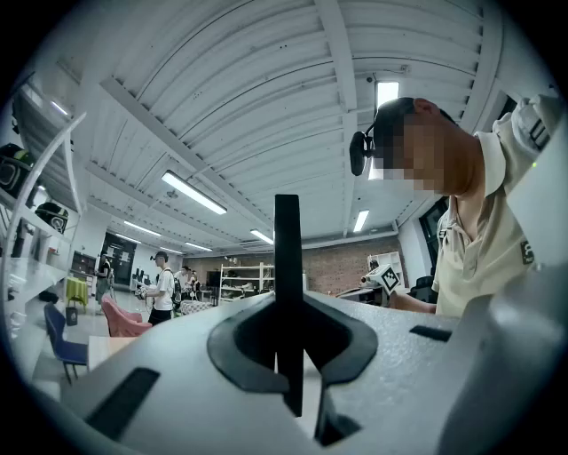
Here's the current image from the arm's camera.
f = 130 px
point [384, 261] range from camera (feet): 12.1
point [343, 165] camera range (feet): 6.1
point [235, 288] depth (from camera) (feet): 15.9
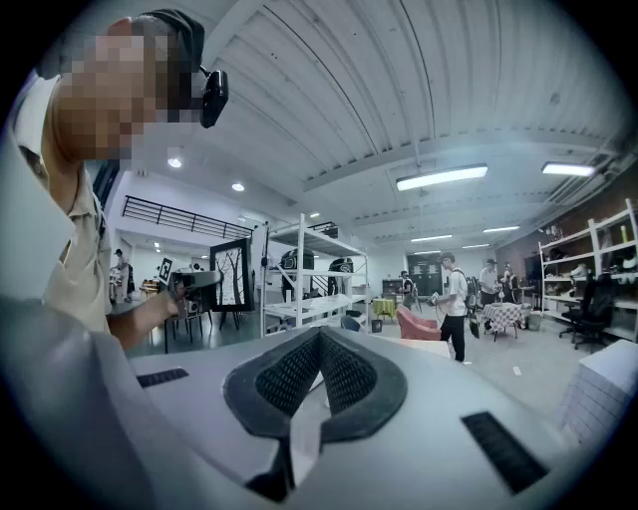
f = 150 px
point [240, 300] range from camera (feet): 0.9
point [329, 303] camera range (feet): 6.7
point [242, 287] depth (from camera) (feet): 1.0
